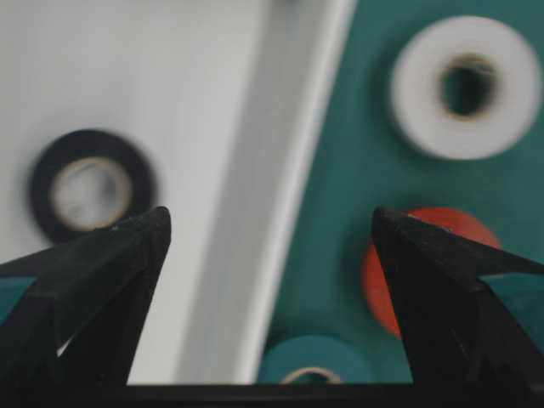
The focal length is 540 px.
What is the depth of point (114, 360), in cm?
12.4
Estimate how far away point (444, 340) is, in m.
0.13
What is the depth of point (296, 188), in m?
0.26
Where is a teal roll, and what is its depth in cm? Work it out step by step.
Pixel: (304, 359)
Endpoints: (263, 359), (364, 359)
Apparent size = 364 − 263 = 101 px
True size ≈ 5.3 cm
Depth = focal length × true size ÷ apparent size = 540 × 5.3 ÷ 101 = 28.3 cm
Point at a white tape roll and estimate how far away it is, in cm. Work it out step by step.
Pixel: (478, 50)
Endpoints: (465, 16), (465, 158)
Apparent size = 158 − 16 = 142 px
True size ≈ 7.5 cm
Depth = focal length × true size ÷ apparent size = 540 × 7.5 ÷ 142 = 28.5 cm
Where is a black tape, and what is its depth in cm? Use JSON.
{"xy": [78, 144], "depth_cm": 27.6}
